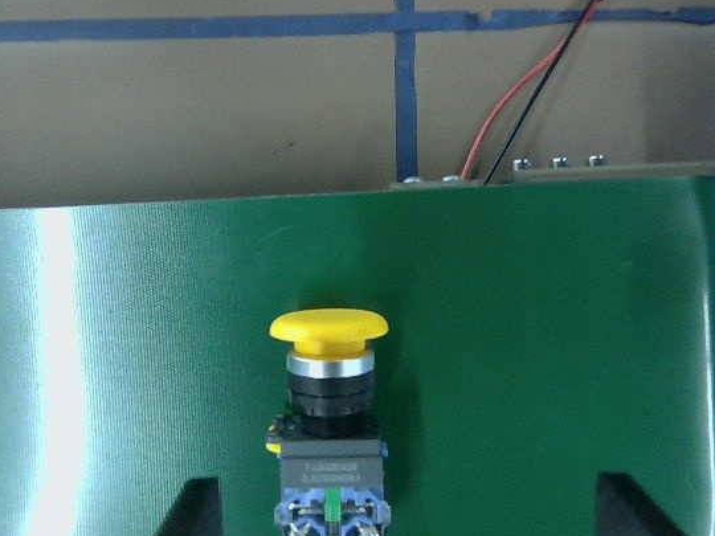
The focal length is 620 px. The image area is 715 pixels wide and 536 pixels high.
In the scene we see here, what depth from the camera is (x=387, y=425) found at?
0.23 metres

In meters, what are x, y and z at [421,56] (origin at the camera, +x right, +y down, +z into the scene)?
(0.031, -0.101, 0.294)

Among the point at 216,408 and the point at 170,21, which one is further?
the point at 170,21

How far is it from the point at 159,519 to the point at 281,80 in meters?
0.20

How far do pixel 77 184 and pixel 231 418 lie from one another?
5.61 inches

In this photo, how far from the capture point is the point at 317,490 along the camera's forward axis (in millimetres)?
208

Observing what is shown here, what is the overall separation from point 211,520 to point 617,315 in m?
0.17

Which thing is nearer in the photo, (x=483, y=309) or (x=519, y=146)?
(x=483, y=309)

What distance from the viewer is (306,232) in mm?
228

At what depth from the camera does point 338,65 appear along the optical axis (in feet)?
0.96

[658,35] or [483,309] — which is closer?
[483,309]

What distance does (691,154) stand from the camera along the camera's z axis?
11.67 inches

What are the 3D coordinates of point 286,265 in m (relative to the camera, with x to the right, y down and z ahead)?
(-0.026, -0.001, 0.229)

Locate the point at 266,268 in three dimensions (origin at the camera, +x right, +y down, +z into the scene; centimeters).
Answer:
(-3.4, 0.0, 22.9)

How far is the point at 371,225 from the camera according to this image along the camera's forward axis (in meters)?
0.23

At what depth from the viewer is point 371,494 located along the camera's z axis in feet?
0.68

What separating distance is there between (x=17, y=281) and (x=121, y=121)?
0.10 meters

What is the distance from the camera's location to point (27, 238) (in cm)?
22.7

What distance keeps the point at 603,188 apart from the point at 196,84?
18.8cm

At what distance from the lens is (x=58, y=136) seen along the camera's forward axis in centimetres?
29.2

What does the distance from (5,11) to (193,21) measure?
8.9 cm
